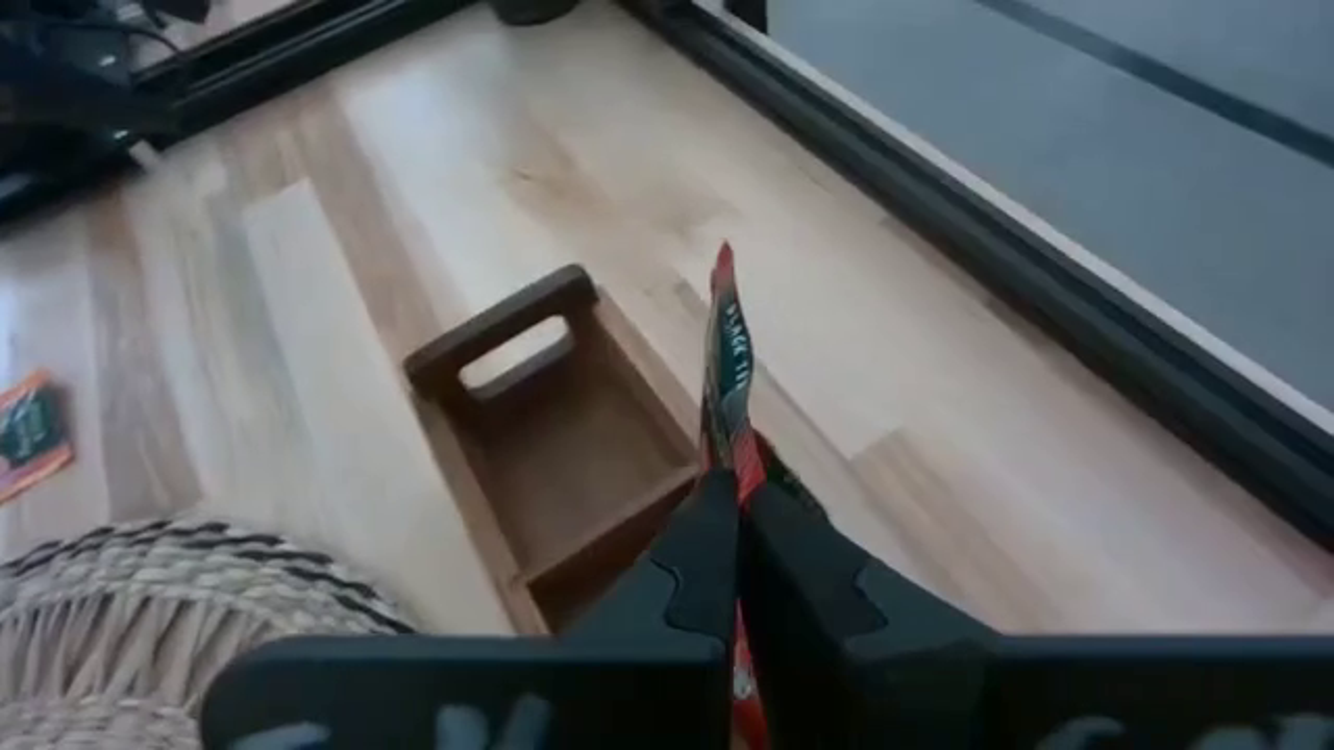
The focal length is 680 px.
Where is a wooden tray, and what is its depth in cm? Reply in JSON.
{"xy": [563, 440], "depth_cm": 26.0}
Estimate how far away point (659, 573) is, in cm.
7.1
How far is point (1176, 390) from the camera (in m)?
0.226
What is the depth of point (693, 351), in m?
0.284
